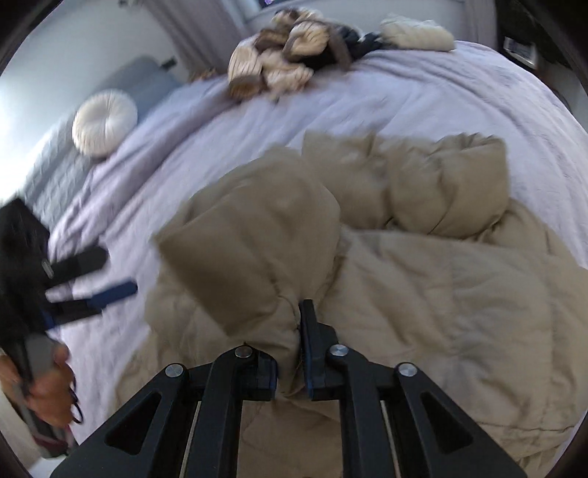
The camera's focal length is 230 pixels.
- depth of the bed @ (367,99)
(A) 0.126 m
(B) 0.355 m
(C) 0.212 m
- B
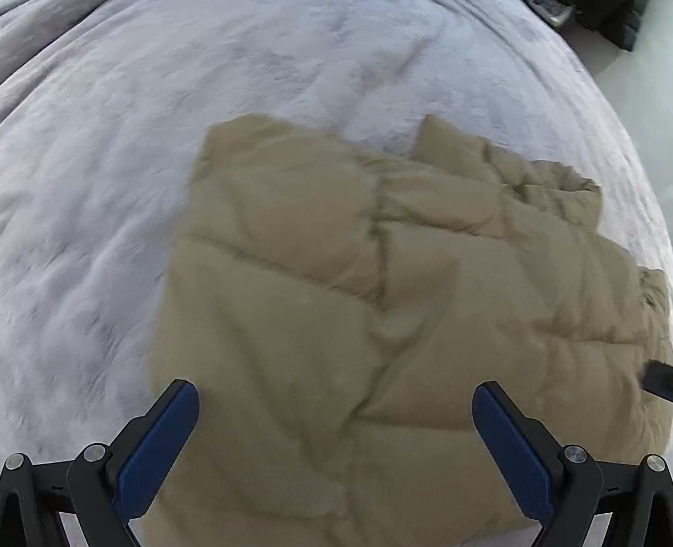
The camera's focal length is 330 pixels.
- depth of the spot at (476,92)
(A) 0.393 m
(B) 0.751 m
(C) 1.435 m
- A
